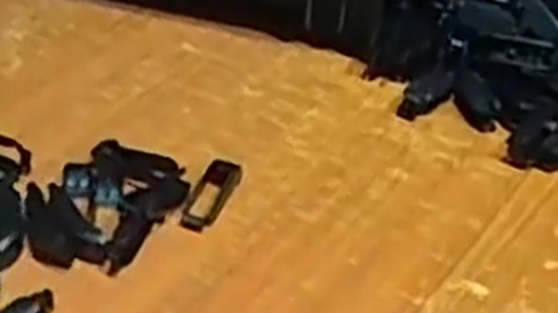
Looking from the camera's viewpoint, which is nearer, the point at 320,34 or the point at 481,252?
the point at 481,252

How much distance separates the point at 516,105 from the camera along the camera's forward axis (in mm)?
624

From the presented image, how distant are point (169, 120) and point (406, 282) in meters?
0.18

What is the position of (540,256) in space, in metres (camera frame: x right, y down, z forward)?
(0.136, 0.052, 0.542)

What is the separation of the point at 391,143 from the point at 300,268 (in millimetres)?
123

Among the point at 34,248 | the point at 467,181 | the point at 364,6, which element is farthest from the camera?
the point at 364,6

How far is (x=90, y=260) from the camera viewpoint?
0.51 m

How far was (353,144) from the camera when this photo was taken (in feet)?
2.01

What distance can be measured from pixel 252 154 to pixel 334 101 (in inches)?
3.20

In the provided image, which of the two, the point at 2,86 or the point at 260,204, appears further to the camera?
the point at 2,86

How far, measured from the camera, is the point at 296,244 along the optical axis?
536 millimetres

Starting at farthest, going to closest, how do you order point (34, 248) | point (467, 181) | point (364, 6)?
1. point (364, 6)
2. point (467, 181)
3. point (34, 248)

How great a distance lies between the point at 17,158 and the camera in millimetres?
572

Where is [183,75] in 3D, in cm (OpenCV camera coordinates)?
(-6.0, -5.0, 65.1)

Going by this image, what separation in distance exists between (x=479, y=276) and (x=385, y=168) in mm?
93

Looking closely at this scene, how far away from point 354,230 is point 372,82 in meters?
0.14

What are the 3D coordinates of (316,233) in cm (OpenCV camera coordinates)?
(2.0, 4.0, 54.7)

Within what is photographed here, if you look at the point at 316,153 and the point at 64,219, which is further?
the point at 316,153

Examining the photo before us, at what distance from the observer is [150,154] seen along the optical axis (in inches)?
22.66

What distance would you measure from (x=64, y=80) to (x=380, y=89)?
0.646 feet

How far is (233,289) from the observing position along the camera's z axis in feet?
1.66

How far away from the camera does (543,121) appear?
24.60 inches

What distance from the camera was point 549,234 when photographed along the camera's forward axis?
1.825 ft
